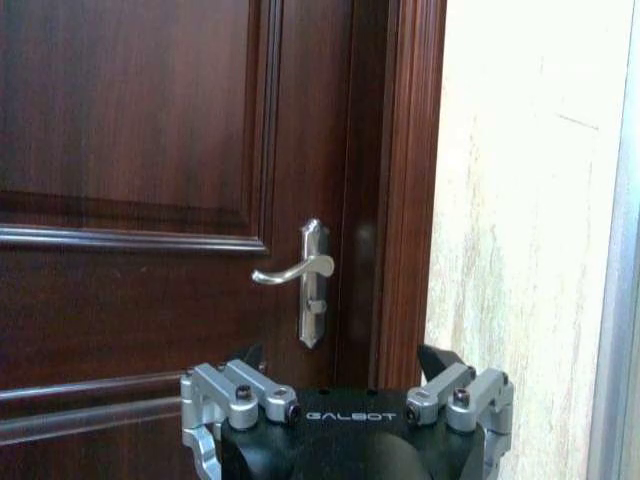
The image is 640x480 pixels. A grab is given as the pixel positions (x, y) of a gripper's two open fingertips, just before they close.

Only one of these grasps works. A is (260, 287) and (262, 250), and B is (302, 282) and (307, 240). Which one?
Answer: B

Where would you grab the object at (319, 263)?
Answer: [[288, 251], [289, 285]]

